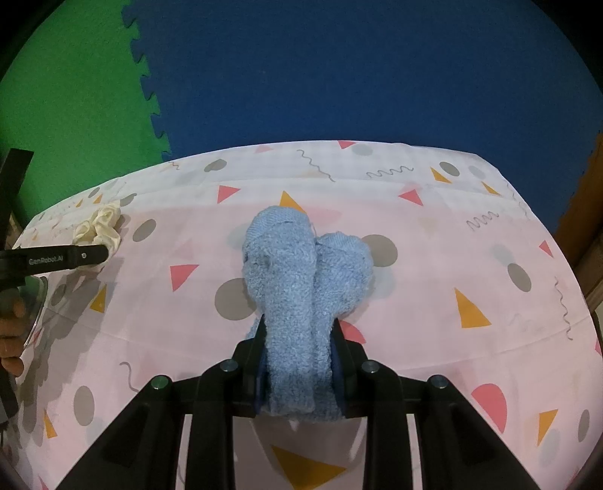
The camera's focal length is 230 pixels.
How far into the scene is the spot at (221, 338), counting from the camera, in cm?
about 13 cm
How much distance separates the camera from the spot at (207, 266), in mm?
about 164 mm
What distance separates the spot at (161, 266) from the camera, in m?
about 0.17 m
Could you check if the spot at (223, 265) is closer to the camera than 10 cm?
no
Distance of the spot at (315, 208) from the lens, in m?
about 0.20 m
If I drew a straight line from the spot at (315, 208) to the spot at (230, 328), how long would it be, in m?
about 0.12 m
